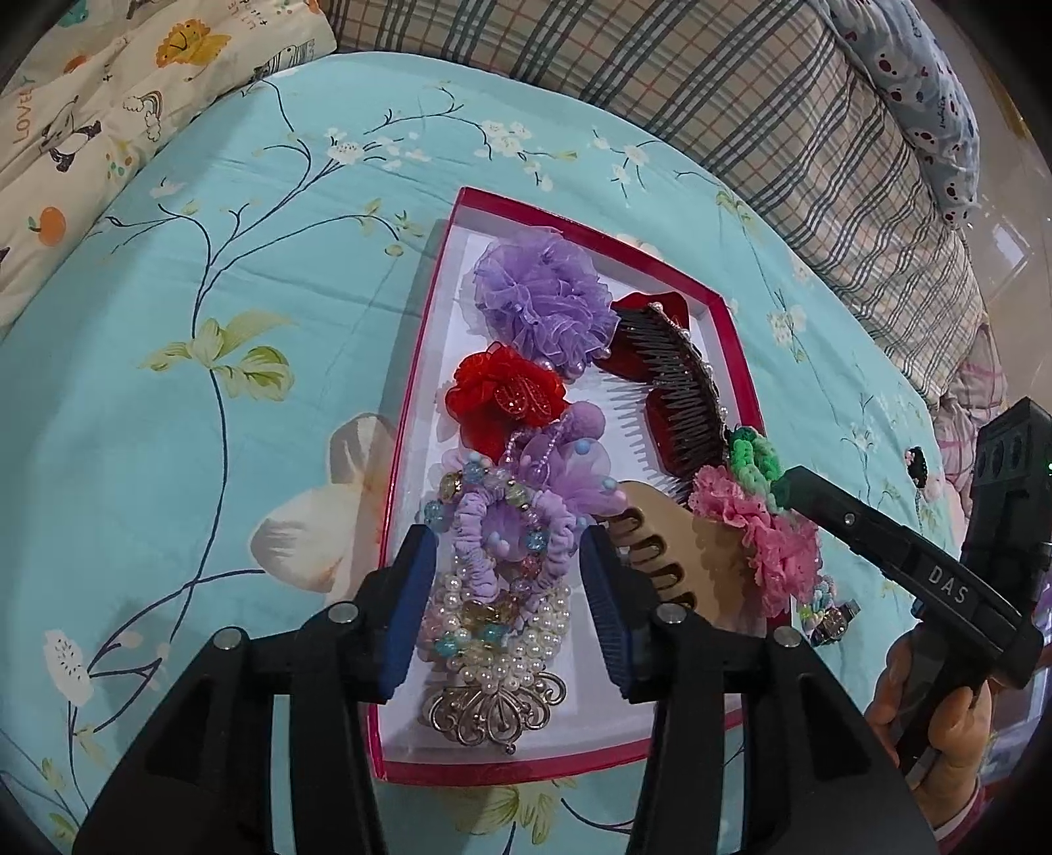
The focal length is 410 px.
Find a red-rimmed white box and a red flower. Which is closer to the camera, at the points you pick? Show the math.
Red-rimmed white box: at (526, 768), depth ≈ 10.8 cm
Red flower: at (502, 394), depth ≈ 15.9 cm
Compare the depths: 10.8 < 15.9
Closer to the camera: red-rimmed white box
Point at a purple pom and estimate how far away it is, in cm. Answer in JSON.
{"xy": [540, 296], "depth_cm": 19.2}
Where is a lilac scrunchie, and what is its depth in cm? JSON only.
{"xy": [499, 579], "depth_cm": 13.7}
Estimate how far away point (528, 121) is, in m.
0.281
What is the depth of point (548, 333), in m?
0.190
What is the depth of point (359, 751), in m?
0.046
